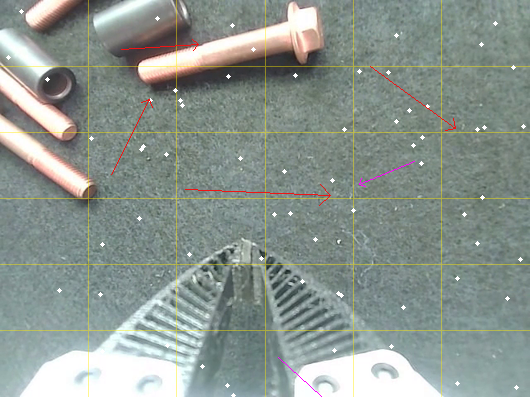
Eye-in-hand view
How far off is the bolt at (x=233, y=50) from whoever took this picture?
5.9 in or so.
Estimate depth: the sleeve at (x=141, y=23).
Maybe 6.2 in.
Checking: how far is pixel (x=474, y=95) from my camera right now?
That's 5.3 in.
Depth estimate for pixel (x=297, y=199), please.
Pixel (x=297, y=199) sits about 5.7 in away.
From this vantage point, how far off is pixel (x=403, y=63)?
Pixel (x=403, y=63) sits about 5.5 in away.
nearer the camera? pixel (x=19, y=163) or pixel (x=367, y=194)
Pixel (x=367, y=194) is the nearer one.
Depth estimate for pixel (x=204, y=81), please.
Looks like 6.3 in.
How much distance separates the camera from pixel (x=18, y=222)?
It's 6.9 in away.
